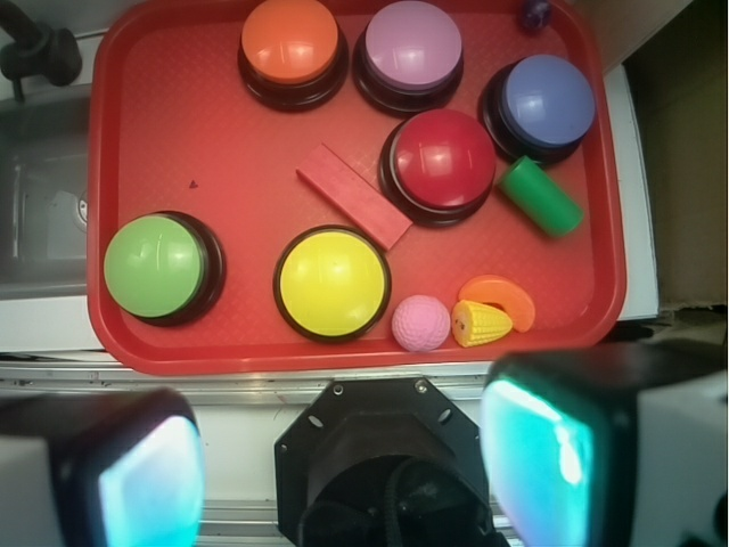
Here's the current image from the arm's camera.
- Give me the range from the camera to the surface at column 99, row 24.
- 29.8 cm
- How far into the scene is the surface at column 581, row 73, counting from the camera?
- 26.8 cm
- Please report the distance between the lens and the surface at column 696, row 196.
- 26.0 cm
